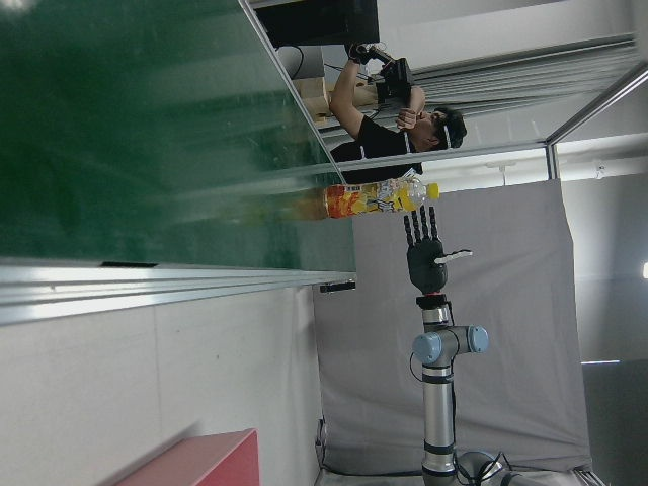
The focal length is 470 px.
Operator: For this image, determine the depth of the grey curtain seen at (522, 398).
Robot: 1644 mm
